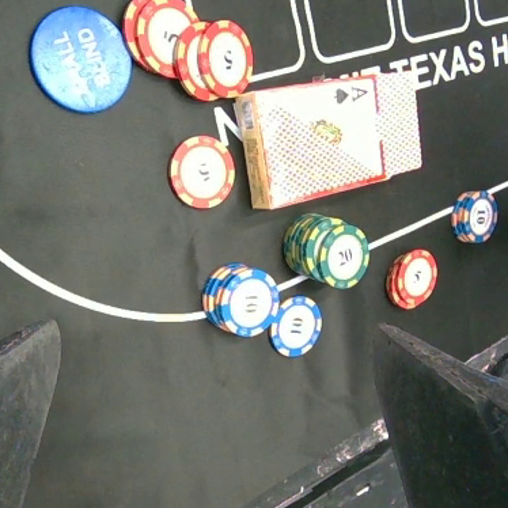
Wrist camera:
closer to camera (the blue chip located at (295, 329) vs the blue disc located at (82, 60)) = blue disc
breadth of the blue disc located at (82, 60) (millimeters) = 48
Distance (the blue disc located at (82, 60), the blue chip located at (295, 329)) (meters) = 0.201
